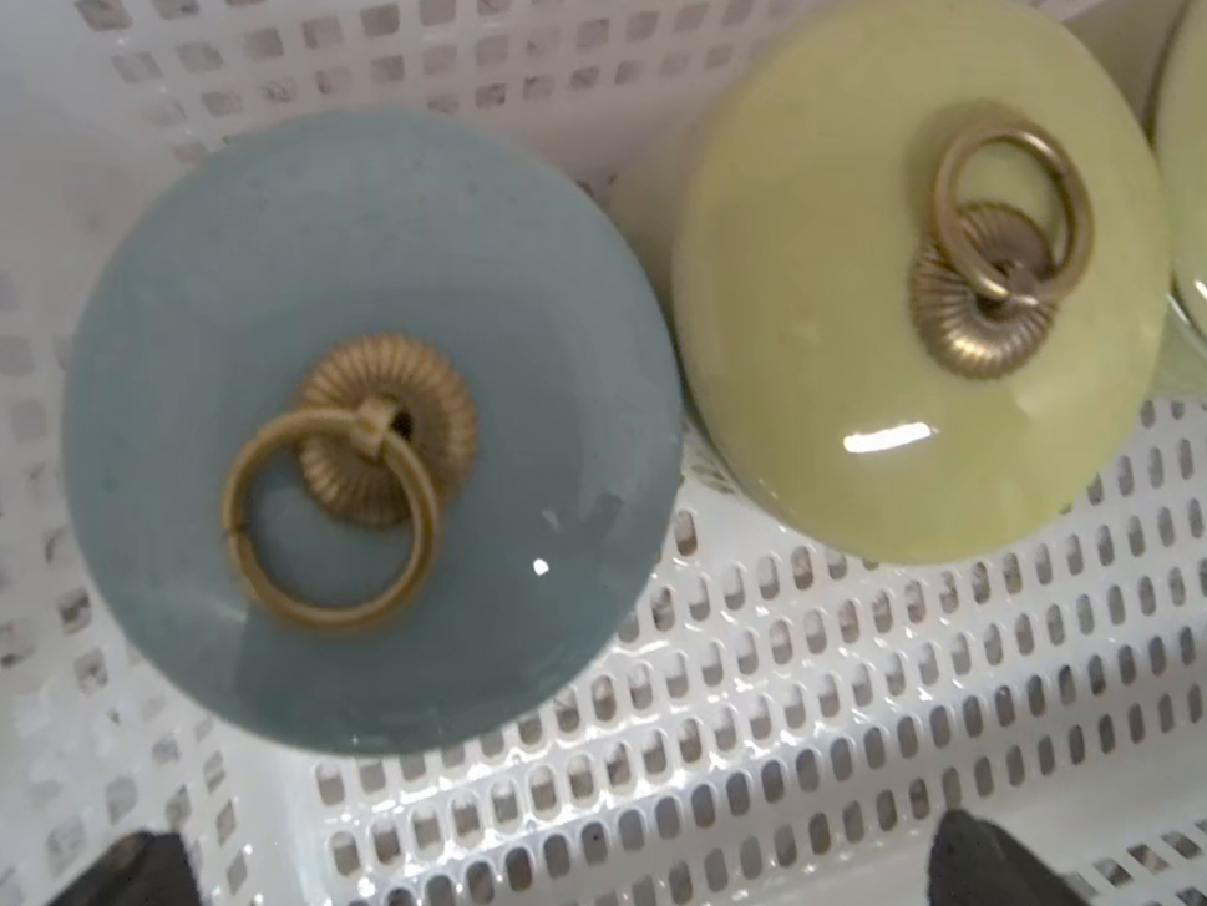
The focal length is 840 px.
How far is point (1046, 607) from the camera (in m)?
0.224
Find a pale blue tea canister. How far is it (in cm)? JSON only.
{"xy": [374, 386], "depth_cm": 9.6}
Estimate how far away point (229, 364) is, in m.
0.096
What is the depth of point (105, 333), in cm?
9.7
